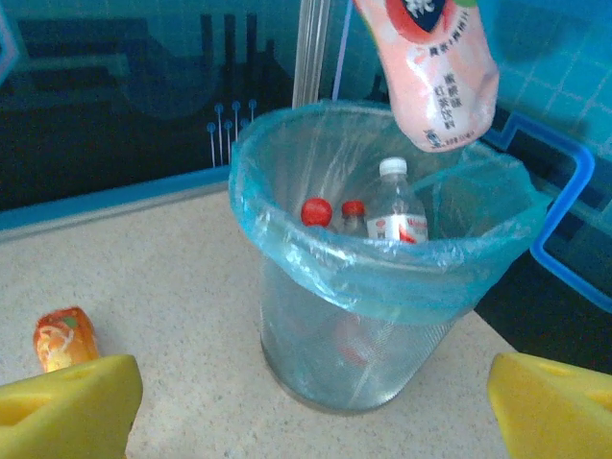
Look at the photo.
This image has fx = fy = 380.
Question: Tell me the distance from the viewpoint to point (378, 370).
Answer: approx. 36.9 cm

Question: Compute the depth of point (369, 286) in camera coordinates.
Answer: approx. 26.1 cm

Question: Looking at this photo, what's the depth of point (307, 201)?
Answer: approx. 36.3 cm

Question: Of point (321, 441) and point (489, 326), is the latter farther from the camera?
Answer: yes

